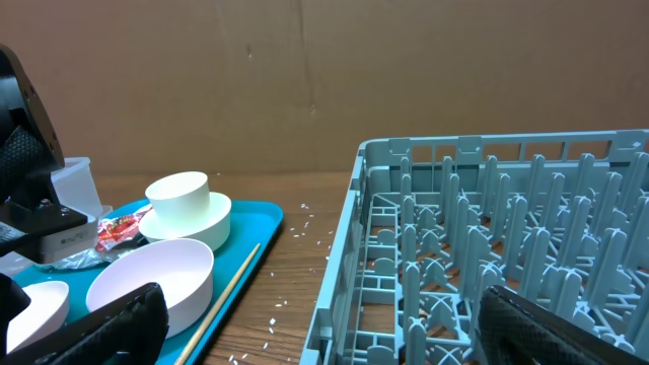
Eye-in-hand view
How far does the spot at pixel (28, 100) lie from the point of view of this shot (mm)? 156
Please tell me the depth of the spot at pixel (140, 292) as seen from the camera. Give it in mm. 85
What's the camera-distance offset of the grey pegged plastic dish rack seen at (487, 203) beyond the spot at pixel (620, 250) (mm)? 172
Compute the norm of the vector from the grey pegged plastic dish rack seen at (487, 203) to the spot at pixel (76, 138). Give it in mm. 830
